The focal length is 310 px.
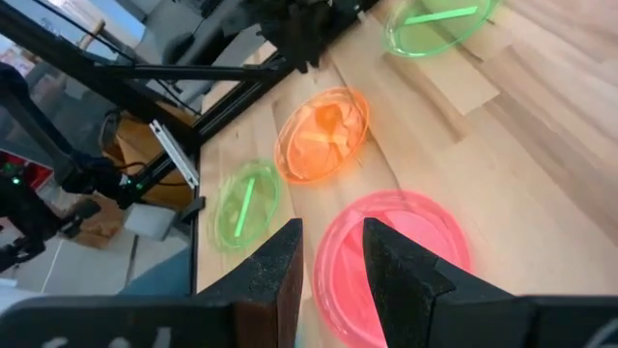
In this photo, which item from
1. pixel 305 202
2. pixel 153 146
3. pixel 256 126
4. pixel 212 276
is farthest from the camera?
pixel 153 146

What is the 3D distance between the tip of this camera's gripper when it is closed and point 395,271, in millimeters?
34

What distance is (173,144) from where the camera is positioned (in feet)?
2.00

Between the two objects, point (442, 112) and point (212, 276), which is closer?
point (442, 112)

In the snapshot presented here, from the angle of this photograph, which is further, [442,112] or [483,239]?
[442,112]

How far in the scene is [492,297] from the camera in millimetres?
56

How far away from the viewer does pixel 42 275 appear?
2531mm

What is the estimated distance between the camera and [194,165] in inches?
25.24

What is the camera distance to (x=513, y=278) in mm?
241

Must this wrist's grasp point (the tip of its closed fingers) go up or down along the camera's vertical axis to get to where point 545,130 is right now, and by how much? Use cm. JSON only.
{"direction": "up", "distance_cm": 6.0}

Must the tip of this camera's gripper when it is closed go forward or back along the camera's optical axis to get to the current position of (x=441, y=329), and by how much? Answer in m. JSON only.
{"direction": "back", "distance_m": 0.052}

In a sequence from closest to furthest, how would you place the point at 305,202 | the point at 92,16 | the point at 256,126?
the point at 305,202
the point at 256,126
the point at 92,16

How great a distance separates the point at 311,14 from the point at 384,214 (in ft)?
0.91

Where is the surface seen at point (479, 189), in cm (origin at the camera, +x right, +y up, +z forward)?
(16.0, -1.2, 28.8)

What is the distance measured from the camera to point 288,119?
522 mm

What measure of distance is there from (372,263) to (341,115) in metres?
0.37

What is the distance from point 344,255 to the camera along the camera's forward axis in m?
0.34

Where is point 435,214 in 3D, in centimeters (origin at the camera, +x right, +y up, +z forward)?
(12.4, -3.6, 30.0)

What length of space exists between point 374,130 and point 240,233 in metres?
0.24

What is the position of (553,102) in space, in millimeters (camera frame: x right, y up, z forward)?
(227, 68, 284)

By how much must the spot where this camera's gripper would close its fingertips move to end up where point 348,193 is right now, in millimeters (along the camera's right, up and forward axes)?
(39, -2, 268)

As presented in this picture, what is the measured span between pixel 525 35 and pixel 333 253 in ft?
1.03

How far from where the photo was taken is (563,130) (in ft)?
0.88

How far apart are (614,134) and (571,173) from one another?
4.3 cm

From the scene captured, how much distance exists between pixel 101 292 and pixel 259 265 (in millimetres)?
2915

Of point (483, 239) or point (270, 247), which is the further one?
point (483, 239)

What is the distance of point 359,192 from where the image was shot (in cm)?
36.8
